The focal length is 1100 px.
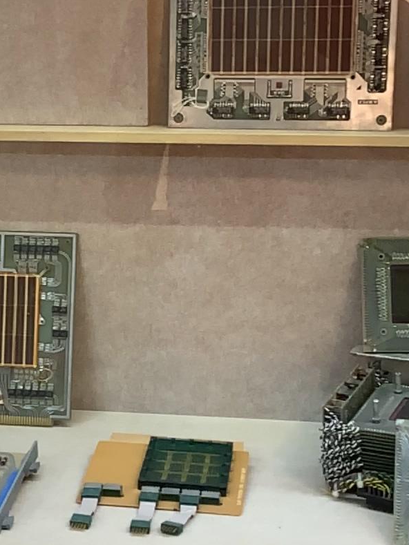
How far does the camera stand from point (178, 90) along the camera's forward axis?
927 mm

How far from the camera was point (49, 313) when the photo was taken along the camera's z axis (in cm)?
101

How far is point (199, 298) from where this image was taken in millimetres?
1033

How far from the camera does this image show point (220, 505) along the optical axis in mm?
869

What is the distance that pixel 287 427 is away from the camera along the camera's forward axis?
41.0 inches

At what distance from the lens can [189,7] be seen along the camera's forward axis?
922 mm

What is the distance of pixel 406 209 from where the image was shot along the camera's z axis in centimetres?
95

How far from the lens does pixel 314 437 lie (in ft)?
3.35

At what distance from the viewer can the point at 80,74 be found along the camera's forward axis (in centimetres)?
101
